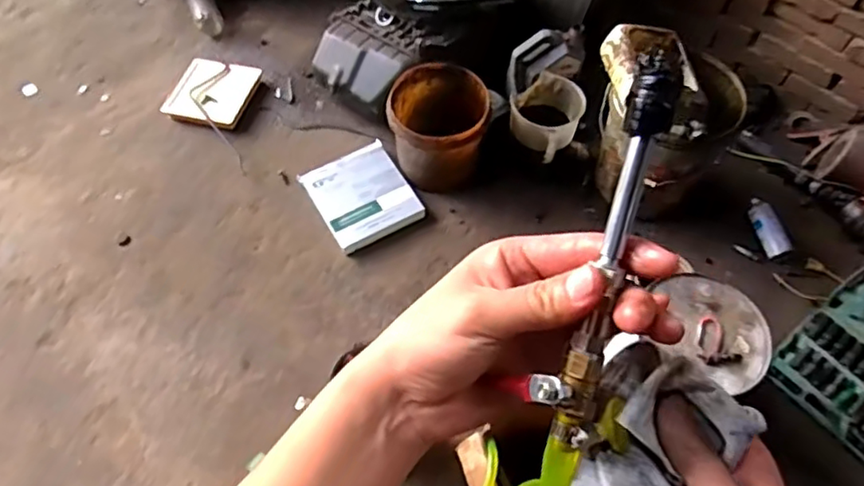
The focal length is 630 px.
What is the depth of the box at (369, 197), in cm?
174.5
